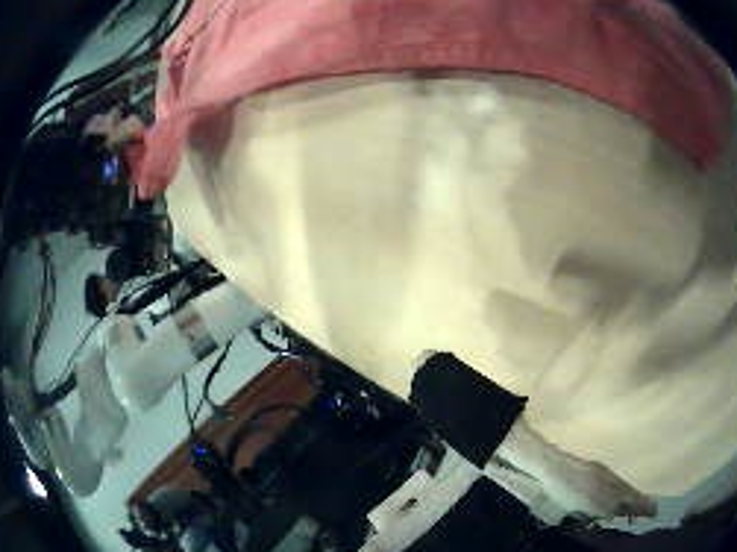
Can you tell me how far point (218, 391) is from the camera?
1340 millimetres

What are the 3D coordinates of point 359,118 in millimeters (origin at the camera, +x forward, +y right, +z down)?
(104, -6, -83)

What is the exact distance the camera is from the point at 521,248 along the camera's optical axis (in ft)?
0.279

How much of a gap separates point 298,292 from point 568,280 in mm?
217

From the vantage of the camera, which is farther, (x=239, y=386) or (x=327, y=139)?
(x=239, y=386)

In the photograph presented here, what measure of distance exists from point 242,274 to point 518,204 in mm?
332

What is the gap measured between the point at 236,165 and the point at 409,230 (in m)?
0.193

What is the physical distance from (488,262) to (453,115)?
0.069 m

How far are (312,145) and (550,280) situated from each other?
15.4 cm

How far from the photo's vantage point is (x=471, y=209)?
0.304 feet

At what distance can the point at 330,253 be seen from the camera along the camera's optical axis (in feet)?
0.541

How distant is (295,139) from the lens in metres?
0.136

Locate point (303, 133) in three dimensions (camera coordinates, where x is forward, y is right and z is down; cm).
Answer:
(13.0, -4.3, -9.3)

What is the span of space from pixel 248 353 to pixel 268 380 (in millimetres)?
345

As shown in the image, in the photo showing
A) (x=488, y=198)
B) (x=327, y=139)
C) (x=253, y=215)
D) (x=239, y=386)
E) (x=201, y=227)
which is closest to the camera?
(x=488, y=198)

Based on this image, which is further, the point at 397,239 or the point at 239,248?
the point at 239,248

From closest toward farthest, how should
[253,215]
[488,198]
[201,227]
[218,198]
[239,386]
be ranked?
[488,198] < [253,215] < [218,198] < [201,227] < [239,386]

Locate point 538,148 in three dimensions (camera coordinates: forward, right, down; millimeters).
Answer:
(64, 64, -52)

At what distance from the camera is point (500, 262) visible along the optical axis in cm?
9.4

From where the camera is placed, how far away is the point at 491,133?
73 mm

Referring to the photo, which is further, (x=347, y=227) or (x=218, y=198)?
(x=218, y=198)

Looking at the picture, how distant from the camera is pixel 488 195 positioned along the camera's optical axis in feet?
0.280

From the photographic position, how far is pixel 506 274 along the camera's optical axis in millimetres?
94
